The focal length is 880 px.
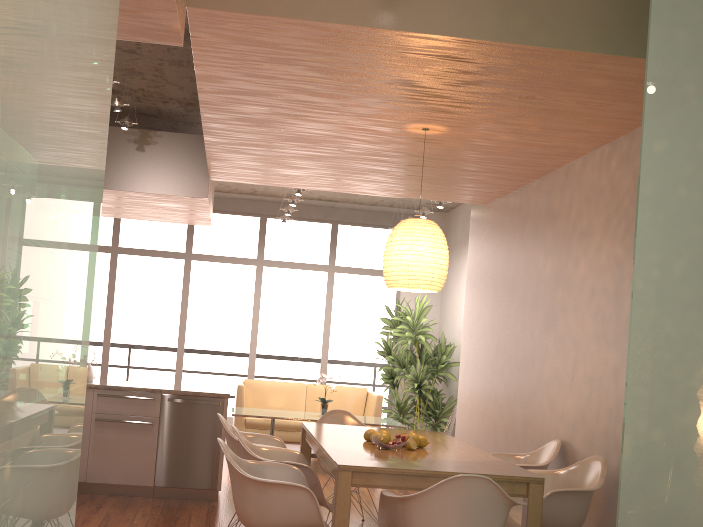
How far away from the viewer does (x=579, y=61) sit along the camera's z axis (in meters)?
4.20

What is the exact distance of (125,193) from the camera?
26.4ft

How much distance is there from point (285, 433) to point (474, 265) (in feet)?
11.3

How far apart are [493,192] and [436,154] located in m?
1.45

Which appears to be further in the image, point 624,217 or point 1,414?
point 624,217

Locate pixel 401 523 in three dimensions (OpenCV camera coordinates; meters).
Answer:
(0.23, 1.22, 4.05)

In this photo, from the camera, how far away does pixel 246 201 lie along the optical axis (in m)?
12.4

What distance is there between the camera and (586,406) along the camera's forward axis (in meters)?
5.60

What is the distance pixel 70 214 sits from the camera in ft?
5.10

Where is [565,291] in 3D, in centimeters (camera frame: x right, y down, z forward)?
(148, 20, 614)

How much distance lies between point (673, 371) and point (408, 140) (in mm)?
3380

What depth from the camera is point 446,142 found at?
597 centimetres

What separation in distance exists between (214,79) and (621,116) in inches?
90.2

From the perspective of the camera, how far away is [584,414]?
5.61 meters

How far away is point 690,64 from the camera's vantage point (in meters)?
2.99

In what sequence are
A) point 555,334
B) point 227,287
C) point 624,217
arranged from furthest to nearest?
point 227,287 → point 555,334 → point 624,217

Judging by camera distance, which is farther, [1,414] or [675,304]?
[675,304]

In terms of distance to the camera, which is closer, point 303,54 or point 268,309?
point 303,54

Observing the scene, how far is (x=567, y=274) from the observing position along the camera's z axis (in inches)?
242

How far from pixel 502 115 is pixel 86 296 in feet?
12.6

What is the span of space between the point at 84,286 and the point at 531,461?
4857 mm

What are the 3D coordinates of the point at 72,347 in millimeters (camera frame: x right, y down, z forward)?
(-539, 163, 1668)

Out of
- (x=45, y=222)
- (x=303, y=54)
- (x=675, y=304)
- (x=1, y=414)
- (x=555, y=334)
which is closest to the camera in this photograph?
(x=1, y=414)
